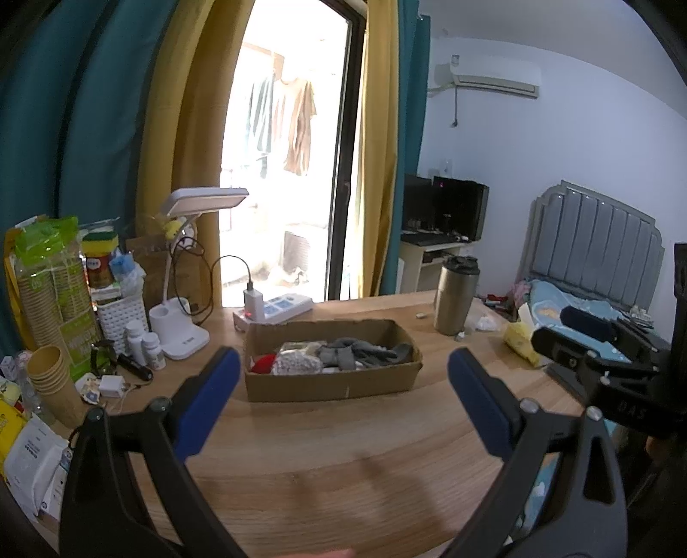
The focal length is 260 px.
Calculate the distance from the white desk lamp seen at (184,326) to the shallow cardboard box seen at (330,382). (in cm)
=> About 31.0 cm
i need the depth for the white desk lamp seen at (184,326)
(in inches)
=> About 17.4 in
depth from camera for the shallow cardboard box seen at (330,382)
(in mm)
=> About 340 mm
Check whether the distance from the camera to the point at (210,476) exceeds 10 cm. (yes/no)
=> Yes
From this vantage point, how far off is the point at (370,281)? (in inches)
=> About 50.0 in
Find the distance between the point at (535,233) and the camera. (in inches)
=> About 67.4 in
